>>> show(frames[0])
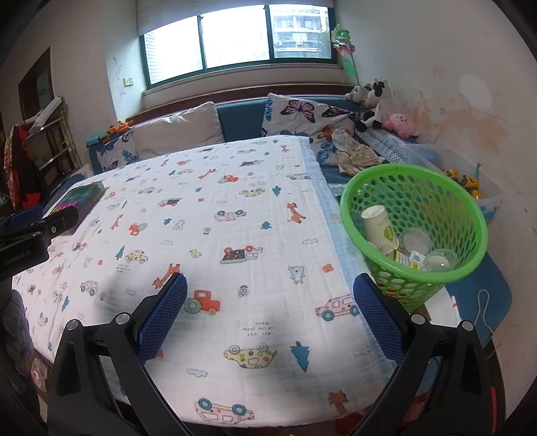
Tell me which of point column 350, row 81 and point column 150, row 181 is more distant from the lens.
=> point column 350, row 81
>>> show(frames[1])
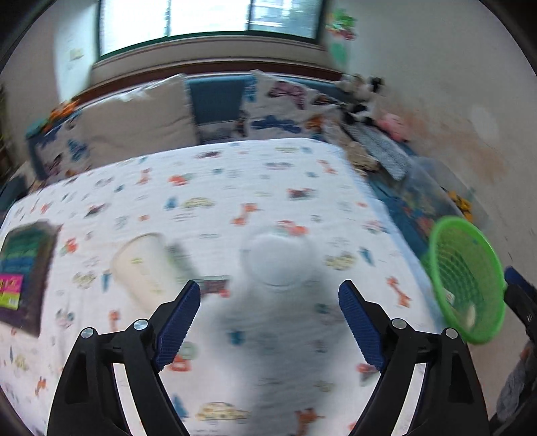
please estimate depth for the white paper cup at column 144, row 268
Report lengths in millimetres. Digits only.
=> 171
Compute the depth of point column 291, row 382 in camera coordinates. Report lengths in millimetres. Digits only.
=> 168
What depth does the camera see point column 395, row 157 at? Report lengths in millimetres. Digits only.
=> 854
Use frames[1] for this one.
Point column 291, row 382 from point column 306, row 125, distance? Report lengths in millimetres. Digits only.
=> 1096
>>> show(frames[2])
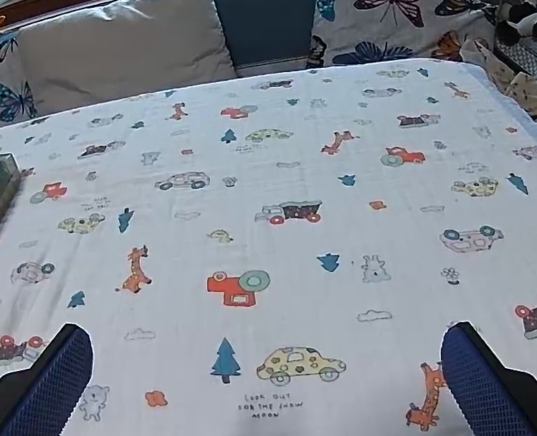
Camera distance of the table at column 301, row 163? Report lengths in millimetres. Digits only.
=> 426
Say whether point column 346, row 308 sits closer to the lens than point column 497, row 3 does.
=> yes
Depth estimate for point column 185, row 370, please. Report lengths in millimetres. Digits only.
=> 258
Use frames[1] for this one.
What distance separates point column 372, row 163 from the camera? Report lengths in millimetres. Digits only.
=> 949
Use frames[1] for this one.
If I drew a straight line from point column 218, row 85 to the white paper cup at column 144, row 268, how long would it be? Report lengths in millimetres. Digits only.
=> 1067
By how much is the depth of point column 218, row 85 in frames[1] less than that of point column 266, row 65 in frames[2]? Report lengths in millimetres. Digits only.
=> 407
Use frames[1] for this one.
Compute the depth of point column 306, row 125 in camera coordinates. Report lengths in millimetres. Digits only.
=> 987
